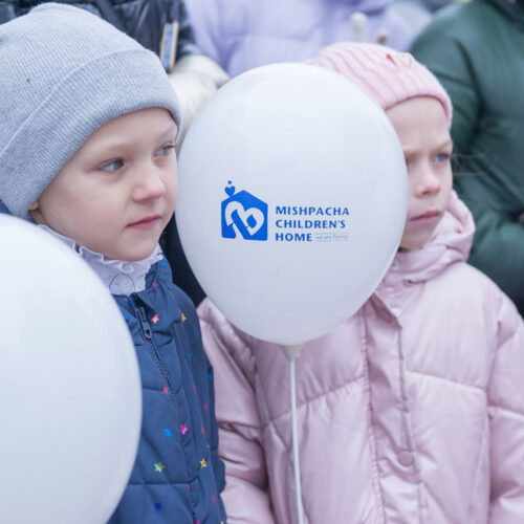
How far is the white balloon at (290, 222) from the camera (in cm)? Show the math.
Endpoints: (290, 63), (290, 346)
Actual size ≈ 29.3 cm
Size in pixels = 346 − 63 = 283 px
Focal length ≈ 1950 px
Distance = focal length × actual size ÷ size in pixels = 1950 × 29.3 ÷ 283 = 201.9 cm
